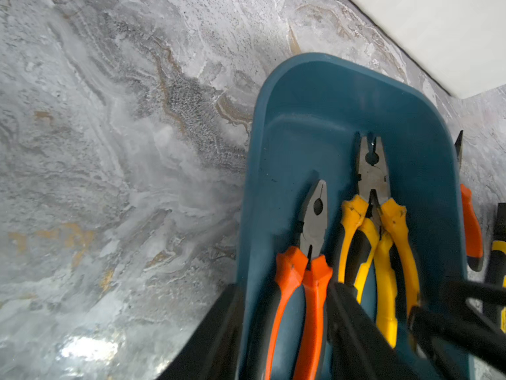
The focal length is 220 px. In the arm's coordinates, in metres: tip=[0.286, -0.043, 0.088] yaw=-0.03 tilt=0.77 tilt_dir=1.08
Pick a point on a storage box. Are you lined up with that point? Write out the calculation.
Storage box: at (316, 98)
Where the gripper would land if it went straight down: (246, 265)
Gap right in the picture ≈ 0.050 m
Gap up in the picture ≈ 0.124 m
Picture right, in the arm's axes = (cos(yaw), sin(yaw)) = (cos(-0.03), sin(-0.03)) = (1.000, -0.030)
Picture up, in the arm's axes = (-sin(yaw), cos(yaw)) = (0.030, 1.000)
Move = gap right * picture right + gap up * picture up = 0.050 * (1.000, -0.030) + 0.124 * (0.030, 1.000) = (0.054, 0.122) m
Goal = tip + move = (0.286, -0.043) + (0.054, 0.122) = (0.340, 0.079) m
Distance to move = sqrt(0.054^2 + 0.122^2) = 0.133 m
Lined up (within 0.02 m)? 0.133 >= 0.02, so no
